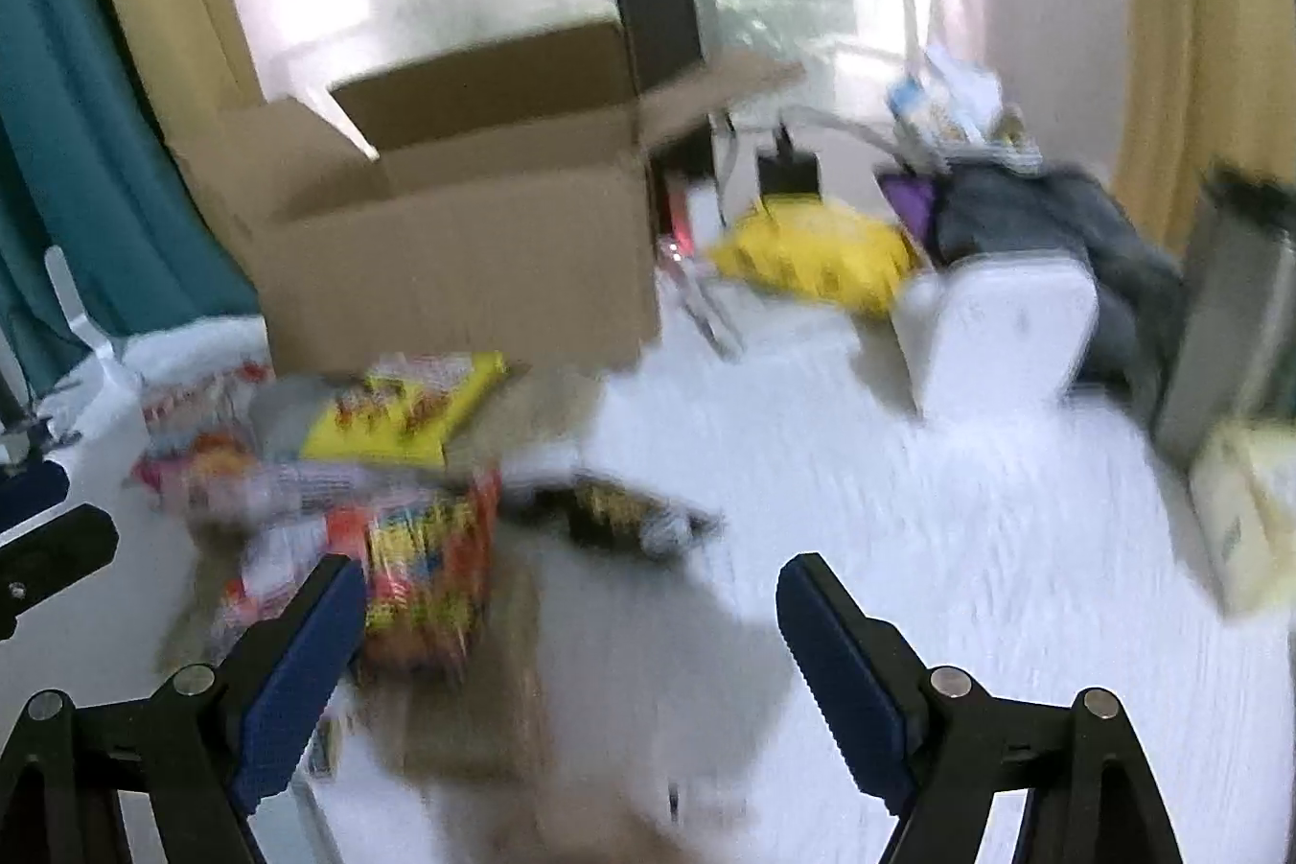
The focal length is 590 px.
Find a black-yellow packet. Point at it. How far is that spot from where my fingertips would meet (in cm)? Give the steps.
Where the fingertips would meet: pixel (577, 557), depth ≈ 12.9 cm
Black-yellow packet: pixel (628, 518), depth ≈ 24.5 cm
Ahead = object depth - fingertip depth = 24.5 - 12.9 = 11.6 cm
Right of the fingertips ≈ 2.3 cm
Down from the fingertips ≈ 1.6 cm
Total distance = √(ahead² + right² + down²) = √(11.6² + 2.3² + 1.6²) = 11.9 cm
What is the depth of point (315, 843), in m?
0.153
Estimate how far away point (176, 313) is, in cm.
57.6
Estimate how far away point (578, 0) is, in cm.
49.8
